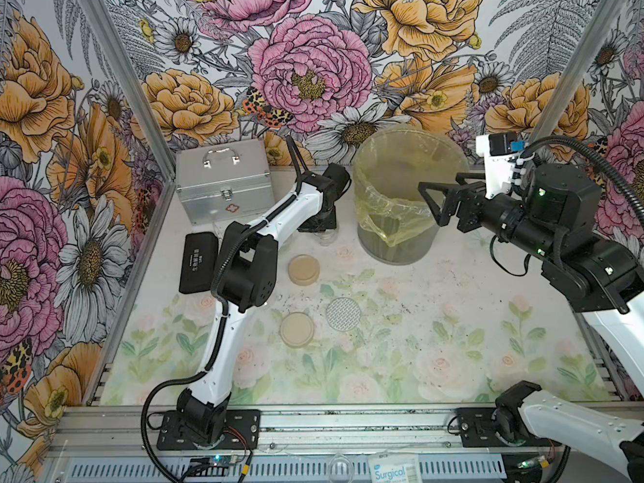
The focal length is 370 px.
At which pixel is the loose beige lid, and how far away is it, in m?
(303, 270), 0.987 m
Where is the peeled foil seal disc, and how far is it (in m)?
(343, 313), 0.904 m
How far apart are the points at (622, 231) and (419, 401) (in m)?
0.609
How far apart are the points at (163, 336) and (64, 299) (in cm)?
22.3
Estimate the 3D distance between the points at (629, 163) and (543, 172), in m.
0.574
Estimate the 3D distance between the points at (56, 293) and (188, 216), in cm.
36.8
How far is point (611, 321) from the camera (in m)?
0.407
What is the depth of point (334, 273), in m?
0.988
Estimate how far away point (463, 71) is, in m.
1.017
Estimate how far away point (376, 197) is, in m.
0.789
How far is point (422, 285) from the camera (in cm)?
96.7
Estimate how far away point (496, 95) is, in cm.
107.0
